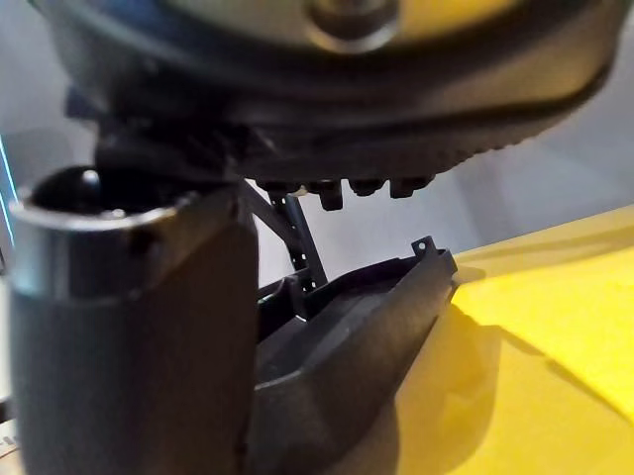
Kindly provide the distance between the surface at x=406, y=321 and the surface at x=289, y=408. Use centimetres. 9.6 cm
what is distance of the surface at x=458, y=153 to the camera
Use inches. 2.8 in
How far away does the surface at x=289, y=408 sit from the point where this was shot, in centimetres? 8.9 cm
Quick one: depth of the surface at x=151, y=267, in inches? 1.7 in
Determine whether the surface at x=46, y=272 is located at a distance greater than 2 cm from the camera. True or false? true
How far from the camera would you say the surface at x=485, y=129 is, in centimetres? 6.1 cm
